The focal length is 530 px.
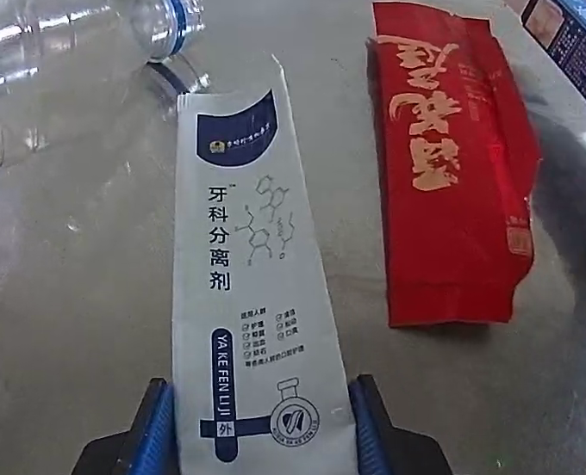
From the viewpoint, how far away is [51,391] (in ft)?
0.416

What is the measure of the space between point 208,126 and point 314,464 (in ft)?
0.348

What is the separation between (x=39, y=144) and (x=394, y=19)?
0.480ft

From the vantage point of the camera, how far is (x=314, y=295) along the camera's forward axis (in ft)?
0.418

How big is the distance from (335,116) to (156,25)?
7.2 cm

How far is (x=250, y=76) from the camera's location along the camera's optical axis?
197mm

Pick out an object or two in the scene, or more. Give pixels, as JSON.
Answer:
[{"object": "blue neck ring", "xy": [171, 20]}]

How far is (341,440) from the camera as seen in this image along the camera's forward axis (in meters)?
0.106

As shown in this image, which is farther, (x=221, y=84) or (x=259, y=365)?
(x=221, y=84)

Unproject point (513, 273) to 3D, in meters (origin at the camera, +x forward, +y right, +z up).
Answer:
(0.142, 0.063, -0.010)

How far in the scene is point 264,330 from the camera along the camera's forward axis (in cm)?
12.3

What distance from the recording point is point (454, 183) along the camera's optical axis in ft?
0.515

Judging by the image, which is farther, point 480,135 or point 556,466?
point 480,135

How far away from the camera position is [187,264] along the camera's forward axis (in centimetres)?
13.5

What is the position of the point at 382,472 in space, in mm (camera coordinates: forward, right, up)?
(85, 16, -41)

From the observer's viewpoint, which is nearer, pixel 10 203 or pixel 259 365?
pixel 259 365

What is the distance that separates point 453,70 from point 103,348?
0.497 feet

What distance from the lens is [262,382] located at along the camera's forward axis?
116 mm
